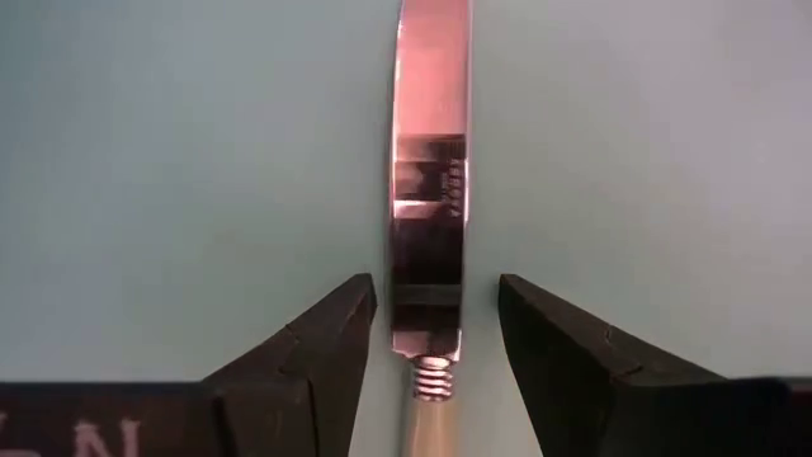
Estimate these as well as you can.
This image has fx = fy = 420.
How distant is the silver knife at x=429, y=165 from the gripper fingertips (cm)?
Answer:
3.5 centimetres
